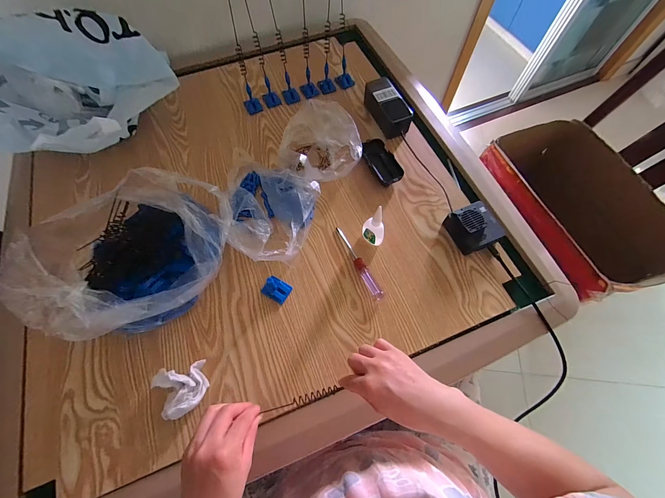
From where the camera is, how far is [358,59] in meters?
0.733

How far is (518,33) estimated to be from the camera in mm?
1953

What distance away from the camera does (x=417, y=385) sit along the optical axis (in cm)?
32.0

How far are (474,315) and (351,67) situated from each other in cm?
66.0

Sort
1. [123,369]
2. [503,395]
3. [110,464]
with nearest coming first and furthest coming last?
[110,464]
[123,369]
[503,395]

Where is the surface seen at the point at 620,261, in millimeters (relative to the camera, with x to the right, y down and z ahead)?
(736, 33, 720)

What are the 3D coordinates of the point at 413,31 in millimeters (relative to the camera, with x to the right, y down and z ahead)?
(331, -891, 1151)

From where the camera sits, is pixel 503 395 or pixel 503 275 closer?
pixel 503 275

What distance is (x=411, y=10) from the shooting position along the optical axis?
1.100 meters

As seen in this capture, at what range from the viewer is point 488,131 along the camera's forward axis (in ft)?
6.184

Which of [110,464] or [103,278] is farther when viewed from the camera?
[103,278]

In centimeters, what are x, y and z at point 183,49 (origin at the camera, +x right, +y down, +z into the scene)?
(-39.8, -53.4, 75.4)

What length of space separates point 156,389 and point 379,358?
342 millimetres

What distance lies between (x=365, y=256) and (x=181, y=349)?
1.111 feet

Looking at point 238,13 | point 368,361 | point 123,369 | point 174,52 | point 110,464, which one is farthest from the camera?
point 174,52

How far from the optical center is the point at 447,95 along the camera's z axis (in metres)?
1.368

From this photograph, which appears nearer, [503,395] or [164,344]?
[164,344]

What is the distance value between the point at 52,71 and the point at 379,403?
825 mm

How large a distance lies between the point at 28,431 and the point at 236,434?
0.356m

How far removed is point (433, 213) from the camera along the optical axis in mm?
545

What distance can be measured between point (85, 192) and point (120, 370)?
393mm

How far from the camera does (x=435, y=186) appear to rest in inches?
22.13

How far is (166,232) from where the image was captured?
0.502 m
